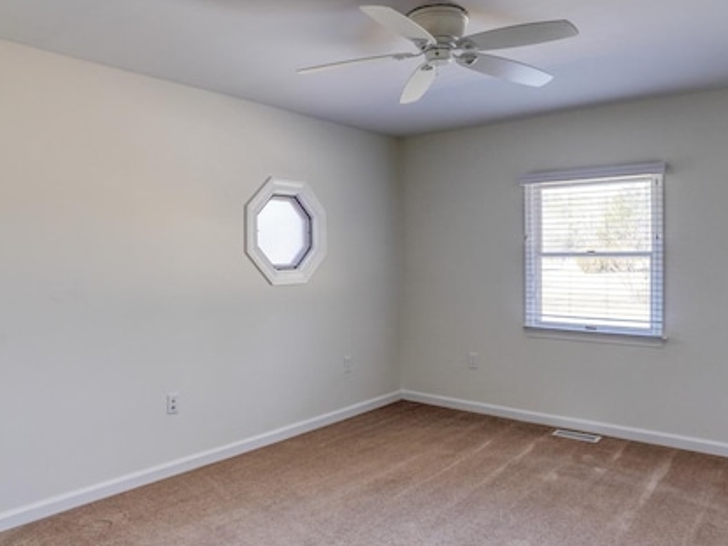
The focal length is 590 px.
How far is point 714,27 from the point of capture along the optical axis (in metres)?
2.66

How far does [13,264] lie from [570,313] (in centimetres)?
358

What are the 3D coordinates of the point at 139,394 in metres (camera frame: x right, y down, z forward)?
(-1.28, 0.69, 3.39)

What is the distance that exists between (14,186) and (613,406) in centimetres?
393

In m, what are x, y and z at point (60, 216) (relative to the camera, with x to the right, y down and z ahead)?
(-1.55, -0.29, 3.04)

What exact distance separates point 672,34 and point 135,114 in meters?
2.82

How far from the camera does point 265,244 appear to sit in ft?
13.7

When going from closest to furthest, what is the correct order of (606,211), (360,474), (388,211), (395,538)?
1. (395,538)
2. (360,474)
3. (606,211)
4. (388,211)

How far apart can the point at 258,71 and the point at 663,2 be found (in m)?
2.04

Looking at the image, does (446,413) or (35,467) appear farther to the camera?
(446,413)

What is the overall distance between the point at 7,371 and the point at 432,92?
2.82 meters

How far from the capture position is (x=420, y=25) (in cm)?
239

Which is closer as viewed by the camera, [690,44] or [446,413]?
[690,44]

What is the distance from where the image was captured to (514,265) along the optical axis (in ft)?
15.1

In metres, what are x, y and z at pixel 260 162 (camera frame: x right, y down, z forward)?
(-0.71, -0.76, 4.04)

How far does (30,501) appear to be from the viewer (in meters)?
2.94

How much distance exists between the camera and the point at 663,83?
3552 mm

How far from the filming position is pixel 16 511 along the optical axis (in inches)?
113

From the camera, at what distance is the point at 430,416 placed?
4.72 meters

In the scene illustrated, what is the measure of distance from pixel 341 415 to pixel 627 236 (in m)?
2.51

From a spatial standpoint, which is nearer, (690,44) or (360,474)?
(690,44)

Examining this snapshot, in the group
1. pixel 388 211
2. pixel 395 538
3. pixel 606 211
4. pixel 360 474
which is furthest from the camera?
pixel 388 211

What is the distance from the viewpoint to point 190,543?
2683mm
